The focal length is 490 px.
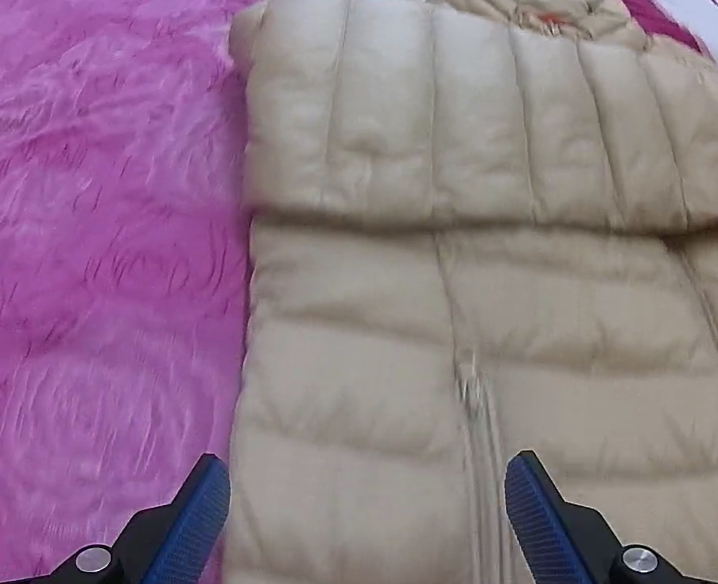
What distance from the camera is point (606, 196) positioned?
216 mm

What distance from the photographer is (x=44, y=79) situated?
0.31 meters

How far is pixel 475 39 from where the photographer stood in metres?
0.25

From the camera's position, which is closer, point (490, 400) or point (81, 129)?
point (490, 400)

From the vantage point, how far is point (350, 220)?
209mm

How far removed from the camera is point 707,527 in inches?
5.43

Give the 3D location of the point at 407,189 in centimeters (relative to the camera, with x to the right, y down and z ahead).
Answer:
(2.1, -4.4, 21.0)

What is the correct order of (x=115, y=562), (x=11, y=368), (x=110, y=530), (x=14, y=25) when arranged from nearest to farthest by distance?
(x=115, y=562) < (x=110, y=530) < (x=11, y=368) < (x=14, y=25)

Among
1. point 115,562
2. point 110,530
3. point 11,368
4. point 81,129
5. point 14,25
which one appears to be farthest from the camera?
point 14,25

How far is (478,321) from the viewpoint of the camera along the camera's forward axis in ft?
0.63

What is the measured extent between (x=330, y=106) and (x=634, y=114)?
0.544ft

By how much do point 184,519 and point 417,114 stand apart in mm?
197

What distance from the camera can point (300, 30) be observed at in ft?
0.77

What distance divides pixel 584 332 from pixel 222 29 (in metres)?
0.34

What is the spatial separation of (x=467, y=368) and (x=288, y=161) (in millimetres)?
115

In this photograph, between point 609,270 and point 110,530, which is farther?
point 609,270

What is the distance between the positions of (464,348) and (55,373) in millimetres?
174

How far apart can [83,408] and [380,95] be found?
0.632ft

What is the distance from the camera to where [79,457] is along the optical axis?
0.16m

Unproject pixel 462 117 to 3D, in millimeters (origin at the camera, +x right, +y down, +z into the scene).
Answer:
(49, -85, 223)

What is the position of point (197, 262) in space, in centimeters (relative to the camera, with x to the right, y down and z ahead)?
(-7.4, -1.4, 21.8)

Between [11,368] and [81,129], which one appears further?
[81,129]

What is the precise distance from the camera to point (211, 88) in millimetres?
302
